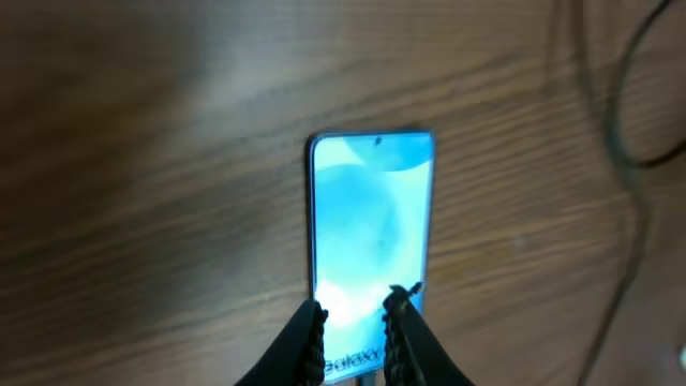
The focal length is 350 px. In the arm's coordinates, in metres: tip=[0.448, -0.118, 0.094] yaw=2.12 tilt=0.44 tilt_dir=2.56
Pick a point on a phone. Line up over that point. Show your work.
Phone: at (370, 180)
Where the gripper would land: (268, 211)
Error right in the image ≈ 0.054 m
Error up in the image ≈ 0.014 m
Image right, in the arm's axes = (cos(yaw), sin(yaw)) = (cos(2.12), sin(2.12)) = (-0.522, 0.853)
Image up, in the arm's axes = (-sin(yaw), cos(yaw)) = (-0.853, -0.522)
Move = error right × image right + error up × image up = 0.054 × (-0.522, 0.853) + 0.014 × (-0.853, -0.522) = (-0.040, 0.039) m
Target = tip + move = (0.448, -0.118) + (-0.040, 0.039) = (0.408, -0.079) m
Distance to move = √((-0.040)² + 0.039²) = 0.056 m
Lined up before moving (within 0.02 m)? 0.056 ≥ 0.02, so no
